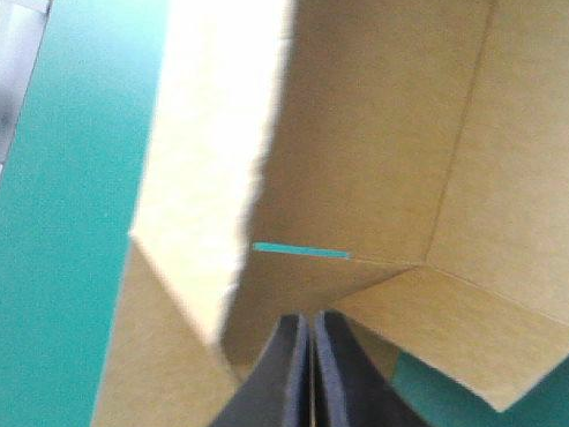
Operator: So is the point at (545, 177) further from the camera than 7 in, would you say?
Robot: Yes.
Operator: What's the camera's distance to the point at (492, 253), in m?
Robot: 0.313 m.
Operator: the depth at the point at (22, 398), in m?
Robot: 0.549 m.
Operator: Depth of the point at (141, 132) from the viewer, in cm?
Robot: 46.0 cm.
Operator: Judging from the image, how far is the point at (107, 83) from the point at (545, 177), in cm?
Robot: 34.7 cm.
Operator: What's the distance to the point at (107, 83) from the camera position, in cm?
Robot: 47.8 cm.
